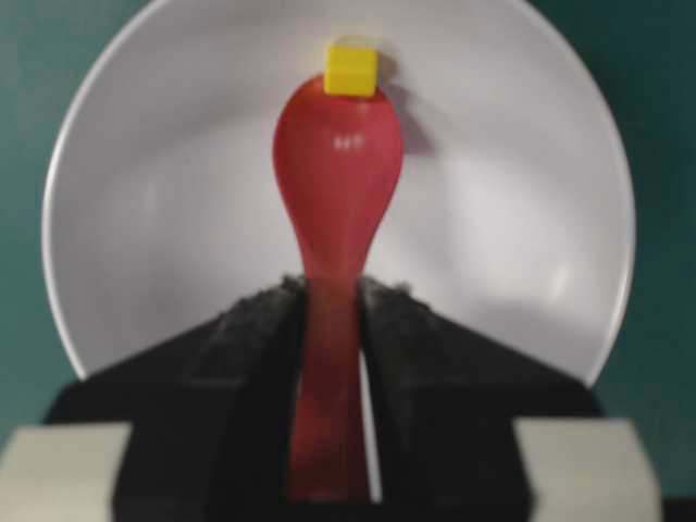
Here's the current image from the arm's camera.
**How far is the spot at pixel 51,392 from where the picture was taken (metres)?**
0.269 metres

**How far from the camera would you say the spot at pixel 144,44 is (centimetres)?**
19.3 centimetres

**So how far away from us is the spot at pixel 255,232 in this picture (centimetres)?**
23.8 centimetres

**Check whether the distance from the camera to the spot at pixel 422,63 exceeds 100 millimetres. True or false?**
true

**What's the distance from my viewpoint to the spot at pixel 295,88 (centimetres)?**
22.1 centimetres

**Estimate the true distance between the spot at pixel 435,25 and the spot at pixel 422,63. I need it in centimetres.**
1.6 centimetres

